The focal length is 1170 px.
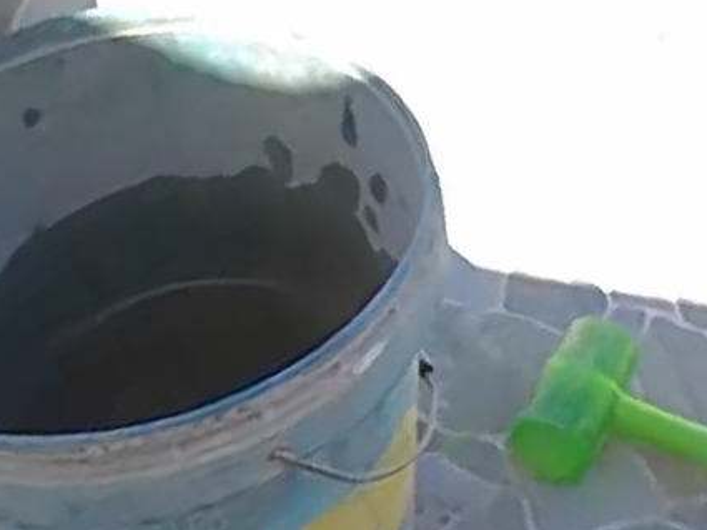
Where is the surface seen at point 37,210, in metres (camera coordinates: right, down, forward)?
(-0.198, -0.034, 0.730)

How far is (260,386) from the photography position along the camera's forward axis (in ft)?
1.551

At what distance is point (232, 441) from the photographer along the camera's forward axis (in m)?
0.478

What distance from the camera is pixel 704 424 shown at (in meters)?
0.787

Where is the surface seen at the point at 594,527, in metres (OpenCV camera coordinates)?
(0.162, 0.177, 0.781)

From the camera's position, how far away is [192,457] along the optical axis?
47.9cm

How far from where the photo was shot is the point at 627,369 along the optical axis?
2.693 ft

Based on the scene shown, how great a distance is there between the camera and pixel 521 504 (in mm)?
797

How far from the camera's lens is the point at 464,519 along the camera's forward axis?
0.789 metres

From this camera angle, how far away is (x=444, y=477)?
2.676 ft

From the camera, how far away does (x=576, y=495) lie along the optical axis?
79.7 cm

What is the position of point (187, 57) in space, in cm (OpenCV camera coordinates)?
(-9.7, -12.1, 68.3)
